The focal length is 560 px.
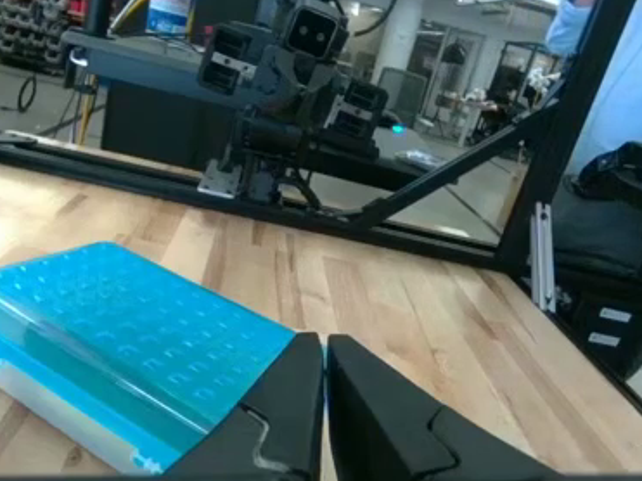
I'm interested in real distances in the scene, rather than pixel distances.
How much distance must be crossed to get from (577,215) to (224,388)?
2.499ft

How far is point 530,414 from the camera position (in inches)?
17.83

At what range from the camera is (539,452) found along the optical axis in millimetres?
406

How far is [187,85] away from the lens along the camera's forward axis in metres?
0.954

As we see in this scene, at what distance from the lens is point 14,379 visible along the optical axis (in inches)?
11.81

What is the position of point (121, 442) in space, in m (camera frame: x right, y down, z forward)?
(-0.101, 0.102, 0.272)

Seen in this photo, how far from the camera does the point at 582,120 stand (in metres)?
0.727

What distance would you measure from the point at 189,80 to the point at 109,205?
0.386 meters

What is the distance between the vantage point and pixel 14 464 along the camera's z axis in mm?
273

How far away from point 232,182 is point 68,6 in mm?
4218

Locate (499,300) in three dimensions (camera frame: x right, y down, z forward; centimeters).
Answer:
(20.6, 7.0, 67.2)

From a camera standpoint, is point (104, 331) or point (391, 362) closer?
point (104, 331)

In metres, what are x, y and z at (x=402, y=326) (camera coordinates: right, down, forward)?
(0.077, 0.083, 0.546)

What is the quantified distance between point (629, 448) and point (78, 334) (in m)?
0.406

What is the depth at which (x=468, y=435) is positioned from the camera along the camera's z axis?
6.7 centimetres

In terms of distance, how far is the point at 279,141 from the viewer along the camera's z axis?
2.347 ft

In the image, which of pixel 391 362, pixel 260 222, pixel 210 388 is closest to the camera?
pixel 210 388

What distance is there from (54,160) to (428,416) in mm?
730

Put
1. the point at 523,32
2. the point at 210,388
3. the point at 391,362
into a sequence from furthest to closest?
1. the point at 523,32
2. the point at 391,362
3. the point at 210,388

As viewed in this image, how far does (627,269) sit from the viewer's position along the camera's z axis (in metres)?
0.825

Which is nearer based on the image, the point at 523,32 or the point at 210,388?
the point at 210,388

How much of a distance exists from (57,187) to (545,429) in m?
0.567
